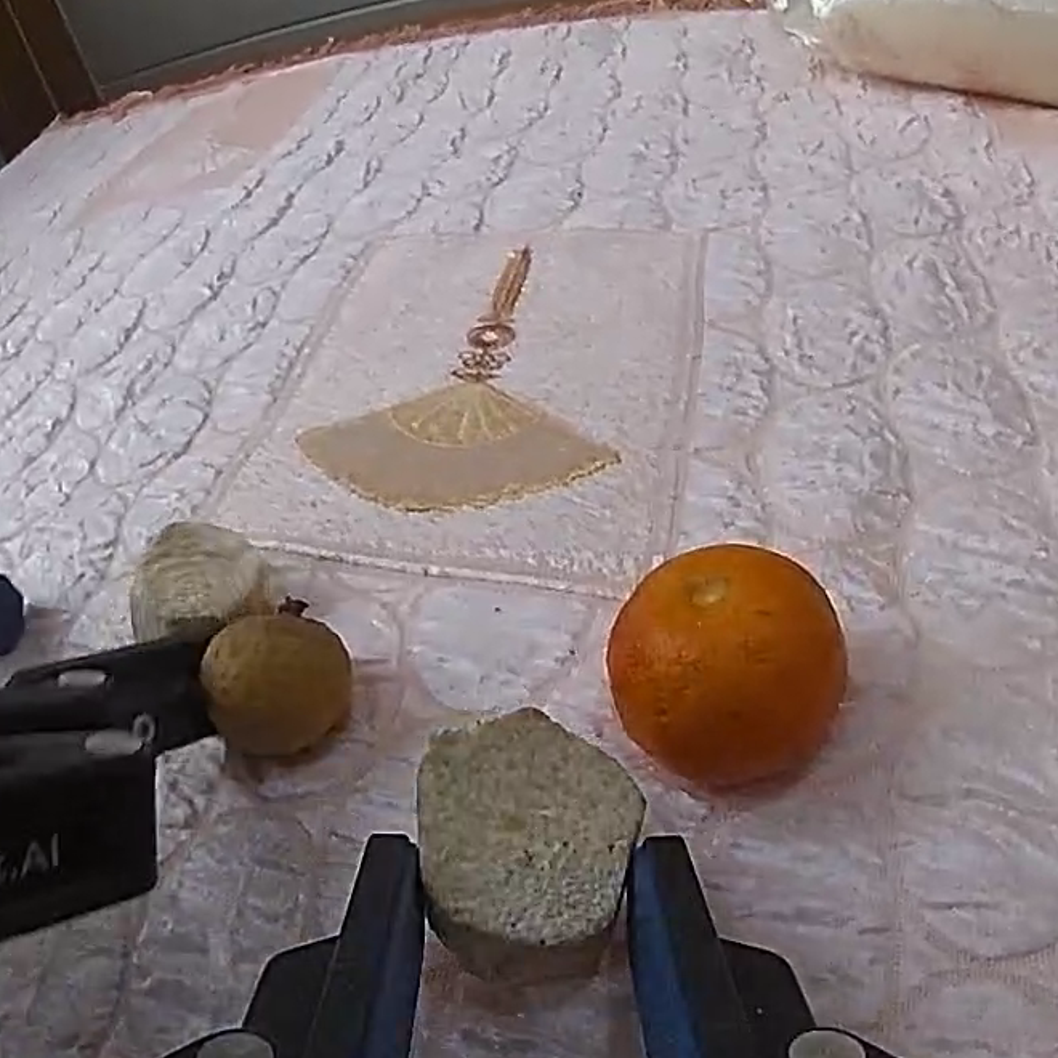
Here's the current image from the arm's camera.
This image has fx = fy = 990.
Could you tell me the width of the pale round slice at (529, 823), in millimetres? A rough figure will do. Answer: 26
